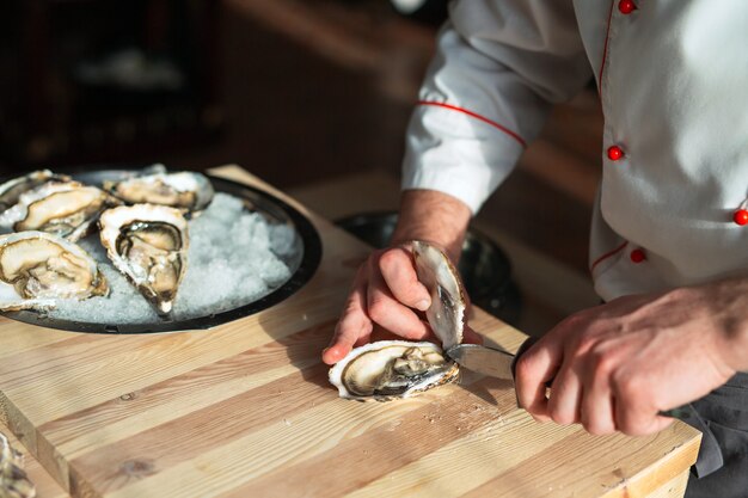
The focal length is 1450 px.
How much distance separates the camera from the knife handle? Use mm. No need to be exact.

949 millimeters

What is the distance between the camera and the spot at (678, 249)? Use mm. No need to be exact.

1088 millimeters

Between the spot at (678, 249) and the knife handle at (667, 412), what's the distance? Use mm. No need to be exact.

180 millimeters

